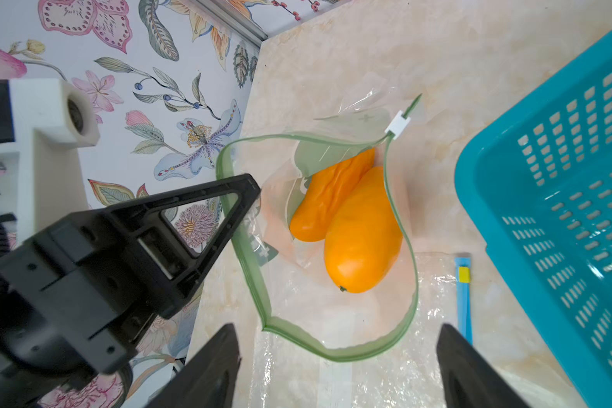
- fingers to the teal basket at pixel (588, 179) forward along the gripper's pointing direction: 139 mm.
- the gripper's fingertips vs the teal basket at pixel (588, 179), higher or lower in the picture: Lower.
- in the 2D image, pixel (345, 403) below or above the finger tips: Below.
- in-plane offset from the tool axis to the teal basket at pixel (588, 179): 205 mm right, 2 mm up.
